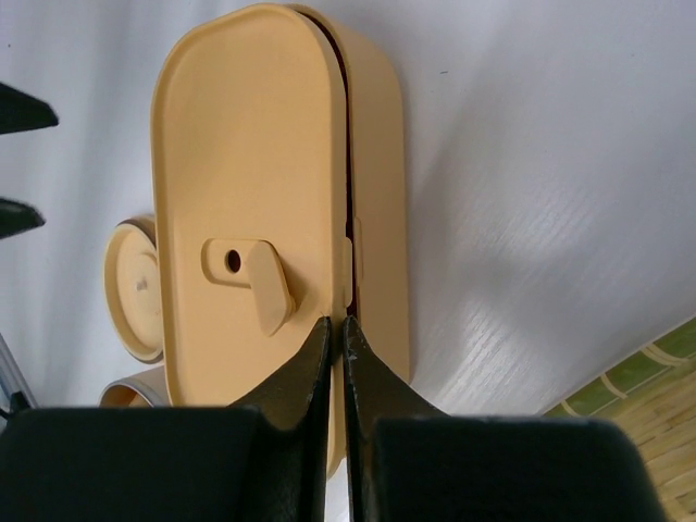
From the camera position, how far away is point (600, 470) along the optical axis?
1.24 inches

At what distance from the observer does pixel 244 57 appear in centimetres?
15.9

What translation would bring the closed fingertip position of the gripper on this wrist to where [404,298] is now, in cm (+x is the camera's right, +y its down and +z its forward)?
(2.8, -0.6, 3.3)

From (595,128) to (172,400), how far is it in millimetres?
206

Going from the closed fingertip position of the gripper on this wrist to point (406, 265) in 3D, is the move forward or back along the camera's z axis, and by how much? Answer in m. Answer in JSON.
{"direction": "forward", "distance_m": 0.033}

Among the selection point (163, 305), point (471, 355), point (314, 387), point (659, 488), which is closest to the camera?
point (314, 387)

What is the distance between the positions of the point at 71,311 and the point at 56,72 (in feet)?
0.769

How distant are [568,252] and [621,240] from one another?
0.017 metres

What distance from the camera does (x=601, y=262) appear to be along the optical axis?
0.470 feet

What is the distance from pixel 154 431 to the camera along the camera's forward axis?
0.109 ft

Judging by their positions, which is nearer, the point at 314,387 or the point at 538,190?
the point at 314,387

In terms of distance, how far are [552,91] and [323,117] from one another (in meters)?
0.080

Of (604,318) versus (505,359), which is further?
(505,359)

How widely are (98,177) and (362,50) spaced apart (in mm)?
308

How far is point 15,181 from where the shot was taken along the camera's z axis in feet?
1.628

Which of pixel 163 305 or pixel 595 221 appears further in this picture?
pixel 163 305

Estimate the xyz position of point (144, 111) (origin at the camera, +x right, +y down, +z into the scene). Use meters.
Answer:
(-0.148, -0.111, 0.306)

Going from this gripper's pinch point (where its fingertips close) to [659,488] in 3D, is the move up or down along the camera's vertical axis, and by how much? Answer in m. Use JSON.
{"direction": "down", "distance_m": 0.053}

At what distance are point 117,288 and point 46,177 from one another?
18.2cm

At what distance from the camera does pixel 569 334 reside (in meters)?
0.153

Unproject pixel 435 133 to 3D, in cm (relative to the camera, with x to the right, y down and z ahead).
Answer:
(3.6, -5.4, 17.4)

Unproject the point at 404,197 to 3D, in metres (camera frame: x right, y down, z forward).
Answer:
(0.023, -0.028, 0.176)

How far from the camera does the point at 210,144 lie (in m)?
0.175

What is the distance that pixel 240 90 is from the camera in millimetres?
162

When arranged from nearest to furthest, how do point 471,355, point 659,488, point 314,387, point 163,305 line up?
point 314,387
point 659,488
point 471,355
point 163,305

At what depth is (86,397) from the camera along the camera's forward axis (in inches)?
17.70

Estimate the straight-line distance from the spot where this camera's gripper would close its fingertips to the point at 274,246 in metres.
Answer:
0.037
